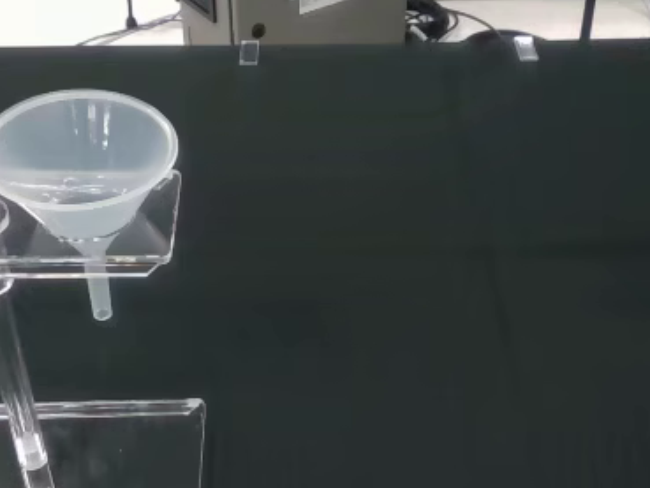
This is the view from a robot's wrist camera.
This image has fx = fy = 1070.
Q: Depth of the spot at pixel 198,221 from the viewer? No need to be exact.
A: It's roughly 84 centimeters from the lens.
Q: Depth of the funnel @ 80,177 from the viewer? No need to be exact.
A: It's roughly 52 centimeters from the lens.
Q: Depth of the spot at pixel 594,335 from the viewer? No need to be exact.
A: It's roughly 74 centimeters from the lens.
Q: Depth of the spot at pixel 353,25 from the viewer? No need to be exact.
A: It's roughly 228 centimeters from the lens.
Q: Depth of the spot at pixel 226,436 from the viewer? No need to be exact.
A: It's roughly 66 centimeters from the lens.
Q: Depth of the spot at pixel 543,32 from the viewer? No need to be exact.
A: It's roughly 260 centimeters from the lens.
